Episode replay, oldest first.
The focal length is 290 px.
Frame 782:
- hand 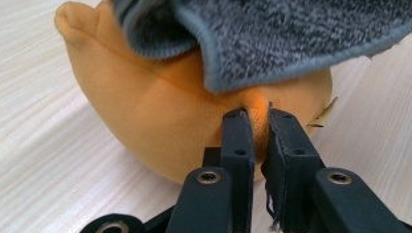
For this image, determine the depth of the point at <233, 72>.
11.9 centimetres.

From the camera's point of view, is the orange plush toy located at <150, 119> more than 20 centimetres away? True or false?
False.

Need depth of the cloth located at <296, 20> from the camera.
11.9 centimetres.

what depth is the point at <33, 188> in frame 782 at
18.1 centimetres.

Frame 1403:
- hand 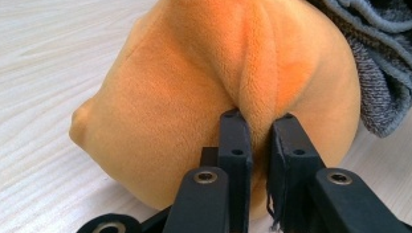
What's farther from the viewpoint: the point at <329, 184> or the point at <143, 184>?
The point at <143, 184>.

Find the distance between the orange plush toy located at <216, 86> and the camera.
10.5 centimetres.

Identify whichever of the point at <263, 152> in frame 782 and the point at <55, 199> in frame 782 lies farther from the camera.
The point at <55, 199> in frame 782.

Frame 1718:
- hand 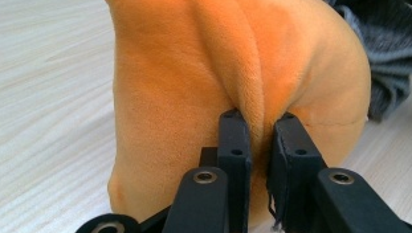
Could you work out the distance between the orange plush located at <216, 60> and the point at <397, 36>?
14.9 centimetres.

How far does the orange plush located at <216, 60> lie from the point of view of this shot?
9.9 centimetres.

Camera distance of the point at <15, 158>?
18.9 centimetres.

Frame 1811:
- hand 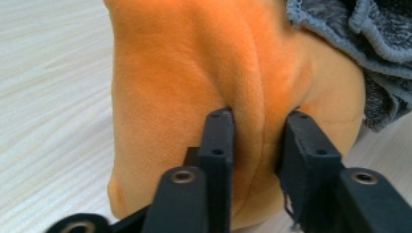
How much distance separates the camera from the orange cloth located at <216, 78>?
9.7 centimetres.

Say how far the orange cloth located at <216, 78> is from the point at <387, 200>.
6.1 centimetres.

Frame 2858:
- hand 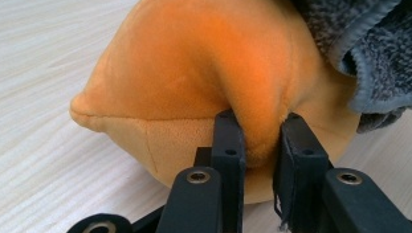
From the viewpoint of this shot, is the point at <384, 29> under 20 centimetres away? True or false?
True.

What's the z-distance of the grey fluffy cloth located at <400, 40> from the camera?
10.8 centimetres.

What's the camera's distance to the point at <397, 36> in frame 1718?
17.8 centimetres.

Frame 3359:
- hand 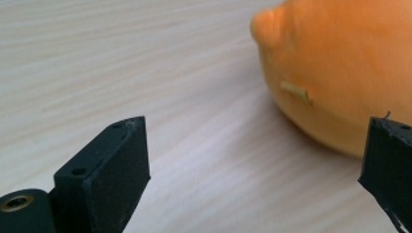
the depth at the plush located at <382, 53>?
14.2 centimetres.

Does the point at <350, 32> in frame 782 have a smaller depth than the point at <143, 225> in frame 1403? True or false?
False.

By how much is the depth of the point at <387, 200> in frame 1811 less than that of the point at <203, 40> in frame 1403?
3.8 centimetres.

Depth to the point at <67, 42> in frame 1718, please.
27.5 centimetres.

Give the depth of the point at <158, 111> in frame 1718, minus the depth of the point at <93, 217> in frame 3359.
4.4 centimetres.

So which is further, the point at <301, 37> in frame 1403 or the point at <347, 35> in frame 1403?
The point at <347, 35> in frame 1403.

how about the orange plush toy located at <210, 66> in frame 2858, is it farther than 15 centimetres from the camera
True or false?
False.

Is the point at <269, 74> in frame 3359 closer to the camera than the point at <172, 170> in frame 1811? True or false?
False.

